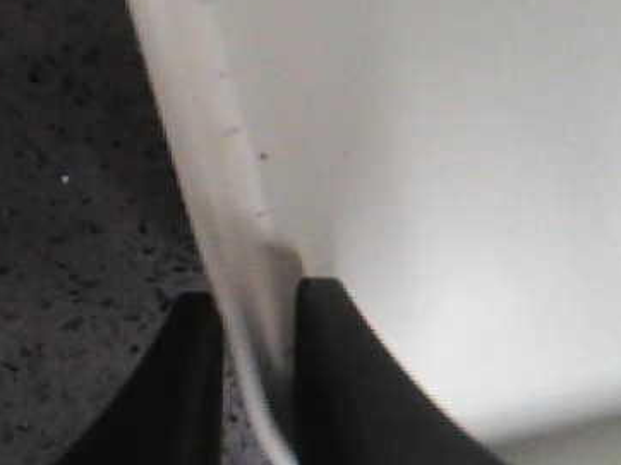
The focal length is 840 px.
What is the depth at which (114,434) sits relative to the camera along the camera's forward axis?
0.08 m

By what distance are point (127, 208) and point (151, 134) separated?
0.046 ft

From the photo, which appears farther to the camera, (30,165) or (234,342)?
(234,342)

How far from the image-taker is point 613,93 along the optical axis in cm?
15.0

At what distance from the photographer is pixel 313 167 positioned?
0.479 ft

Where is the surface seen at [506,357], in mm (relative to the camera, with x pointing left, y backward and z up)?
(-35, -158, -22)

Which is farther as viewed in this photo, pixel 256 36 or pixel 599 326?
pixel 599 326

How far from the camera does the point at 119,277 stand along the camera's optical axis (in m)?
0.15

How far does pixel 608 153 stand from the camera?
153 millimetres

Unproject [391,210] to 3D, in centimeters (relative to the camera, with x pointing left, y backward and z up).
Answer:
(-1.4, -14.9, 0.4)

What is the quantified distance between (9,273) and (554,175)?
9.7cm

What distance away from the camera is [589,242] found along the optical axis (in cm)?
15.7

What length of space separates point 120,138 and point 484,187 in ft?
0.21

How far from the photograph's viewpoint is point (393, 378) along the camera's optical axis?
93 millimetres

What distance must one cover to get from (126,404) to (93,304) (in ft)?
0.23

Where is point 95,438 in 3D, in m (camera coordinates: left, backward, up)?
(0.020, -0.080, -0.019)

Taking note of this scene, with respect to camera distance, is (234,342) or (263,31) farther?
(234,342)

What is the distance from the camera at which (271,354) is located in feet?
0.48

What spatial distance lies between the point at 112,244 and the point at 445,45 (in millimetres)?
67

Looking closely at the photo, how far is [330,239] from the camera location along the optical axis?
0.15m

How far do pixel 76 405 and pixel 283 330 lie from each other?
42mm
